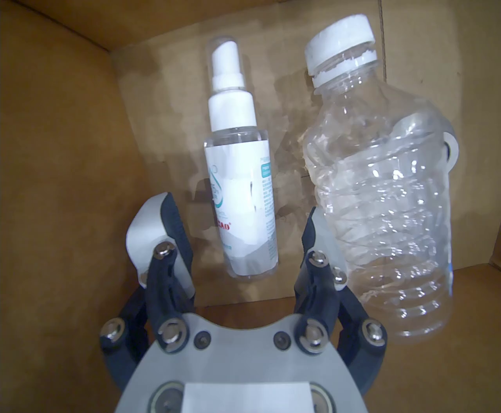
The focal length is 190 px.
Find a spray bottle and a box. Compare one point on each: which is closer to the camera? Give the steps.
Spray bottle: pixel (241, 189), depth ≈ 10.0 cm
Box: pixel (58, 155), depth ≈ 7.7 cm
Compare the depths: 7.7 < 10.0
Closer: box
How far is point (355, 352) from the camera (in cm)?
6.2
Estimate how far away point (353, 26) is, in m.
0.08
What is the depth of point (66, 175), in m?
0.08
